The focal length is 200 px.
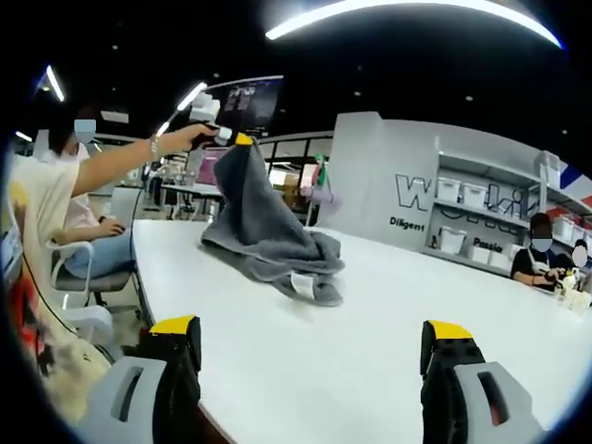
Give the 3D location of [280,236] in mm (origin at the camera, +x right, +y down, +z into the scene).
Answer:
(-30, 29, 392)

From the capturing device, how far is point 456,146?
6.587 ft

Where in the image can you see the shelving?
(486, 214)

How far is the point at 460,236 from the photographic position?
1664mm

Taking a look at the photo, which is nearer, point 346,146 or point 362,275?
point 362,275

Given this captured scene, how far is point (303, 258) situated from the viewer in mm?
353

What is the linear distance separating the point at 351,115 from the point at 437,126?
4.671 feet

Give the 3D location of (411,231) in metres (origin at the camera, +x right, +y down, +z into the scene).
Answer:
(1.613, 0.124, 2.451)

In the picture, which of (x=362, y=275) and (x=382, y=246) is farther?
(x=382, y=246)

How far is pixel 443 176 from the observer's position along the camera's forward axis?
2.112 meters

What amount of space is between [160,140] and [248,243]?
324mm

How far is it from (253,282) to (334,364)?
0.640ft

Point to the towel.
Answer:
(272,241)

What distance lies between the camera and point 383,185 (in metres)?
2.707

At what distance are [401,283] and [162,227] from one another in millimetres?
703

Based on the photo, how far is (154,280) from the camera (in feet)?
0.740

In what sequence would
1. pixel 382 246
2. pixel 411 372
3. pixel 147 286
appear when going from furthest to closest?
pixel 382 246
pixel 147 286
pixel 411 372

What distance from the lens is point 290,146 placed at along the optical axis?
467.0 cm

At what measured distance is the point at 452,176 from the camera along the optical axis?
2.035m
